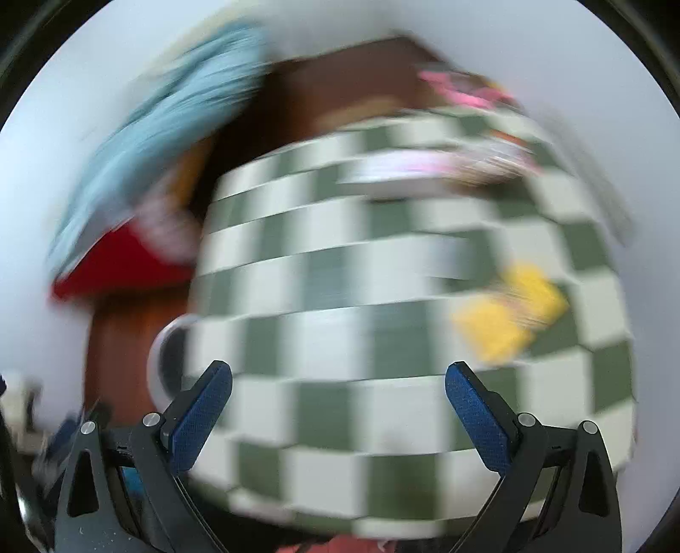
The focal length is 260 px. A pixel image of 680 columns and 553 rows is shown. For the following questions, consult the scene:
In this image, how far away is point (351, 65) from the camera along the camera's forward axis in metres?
1.384

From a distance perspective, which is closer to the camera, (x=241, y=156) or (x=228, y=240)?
(x=228, y=240)

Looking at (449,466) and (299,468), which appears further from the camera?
(299,468)

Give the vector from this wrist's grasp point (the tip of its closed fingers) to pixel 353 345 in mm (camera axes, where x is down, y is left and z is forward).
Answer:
(20, -15, 134)

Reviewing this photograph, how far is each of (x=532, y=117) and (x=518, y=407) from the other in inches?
35.46

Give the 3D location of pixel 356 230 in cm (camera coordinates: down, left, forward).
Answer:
(-7.0, -2.3, 31.0)

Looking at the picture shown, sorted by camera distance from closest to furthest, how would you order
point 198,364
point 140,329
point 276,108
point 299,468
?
point 299,468
point 198,364
point 140,329
point 276,108

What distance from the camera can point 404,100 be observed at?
3.389 ft

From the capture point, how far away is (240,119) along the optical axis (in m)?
1.502

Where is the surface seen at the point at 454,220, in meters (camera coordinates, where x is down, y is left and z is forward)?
(-0.078, -0.132, 0.271)

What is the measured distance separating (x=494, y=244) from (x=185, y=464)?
1.002 ft

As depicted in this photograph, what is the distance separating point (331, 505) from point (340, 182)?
0.401 m

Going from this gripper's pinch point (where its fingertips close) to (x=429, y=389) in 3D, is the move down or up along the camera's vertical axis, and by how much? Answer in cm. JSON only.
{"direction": "down", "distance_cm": 5.7}

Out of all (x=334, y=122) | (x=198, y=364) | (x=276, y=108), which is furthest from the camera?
(x=276, y=108)

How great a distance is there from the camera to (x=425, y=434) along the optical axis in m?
0.208

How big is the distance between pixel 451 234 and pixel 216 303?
31.7 centimetres

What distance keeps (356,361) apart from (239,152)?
1.462 meters

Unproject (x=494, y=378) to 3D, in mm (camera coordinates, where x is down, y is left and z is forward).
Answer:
(84, -146, 203)

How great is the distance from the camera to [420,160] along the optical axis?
0.273 m

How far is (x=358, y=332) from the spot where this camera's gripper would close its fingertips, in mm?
139

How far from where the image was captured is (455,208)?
10.87 inches

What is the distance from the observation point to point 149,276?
87.4cm

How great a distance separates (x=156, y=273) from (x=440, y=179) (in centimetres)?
102.5

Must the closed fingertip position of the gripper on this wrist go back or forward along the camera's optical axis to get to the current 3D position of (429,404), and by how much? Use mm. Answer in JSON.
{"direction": "forward", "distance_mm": 89}

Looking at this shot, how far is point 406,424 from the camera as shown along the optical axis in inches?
8.58

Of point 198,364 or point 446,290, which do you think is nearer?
point 446,290

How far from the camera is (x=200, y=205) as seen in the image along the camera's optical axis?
3.944ft
